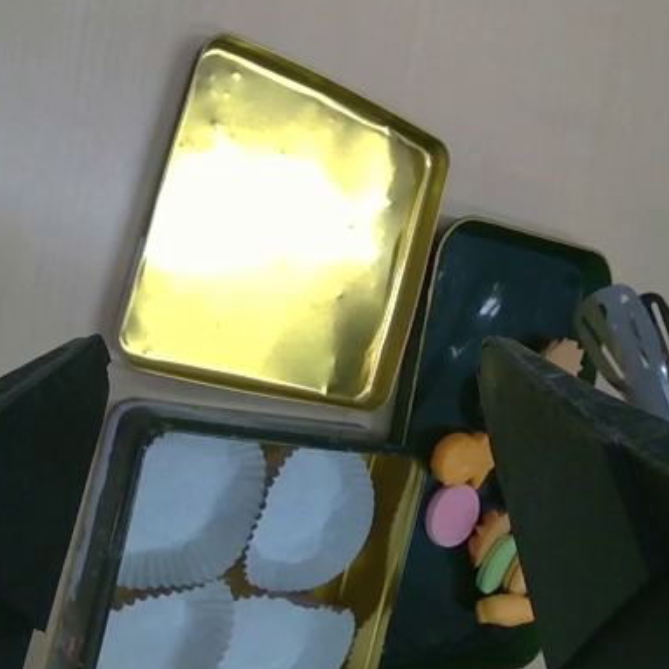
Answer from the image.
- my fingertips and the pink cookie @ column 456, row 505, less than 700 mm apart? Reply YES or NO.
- YES.
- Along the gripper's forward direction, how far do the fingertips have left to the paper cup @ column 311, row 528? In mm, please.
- 55 mm.
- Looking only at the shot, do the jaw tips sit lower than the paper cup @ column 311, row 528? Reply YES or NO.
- NO.
